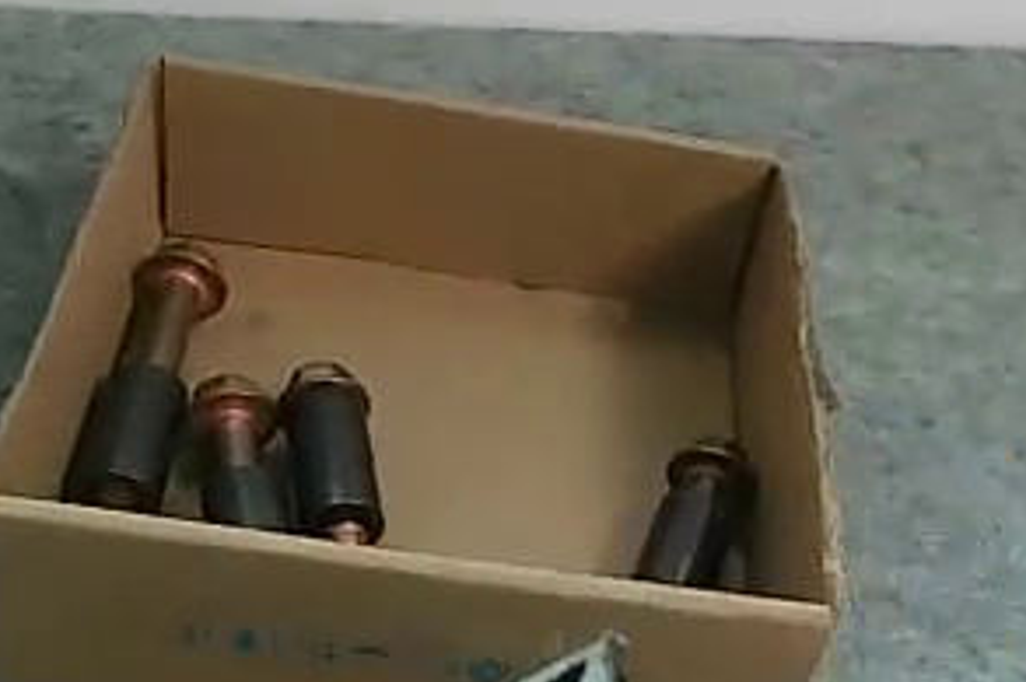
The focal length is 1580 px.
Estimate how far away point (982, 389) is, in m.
0.42
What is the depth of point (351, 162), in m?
0.39
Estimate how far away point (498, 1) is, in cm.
50.3
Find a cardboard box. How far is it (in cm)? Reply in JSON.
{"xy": [555, 295], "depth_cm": 41.4}
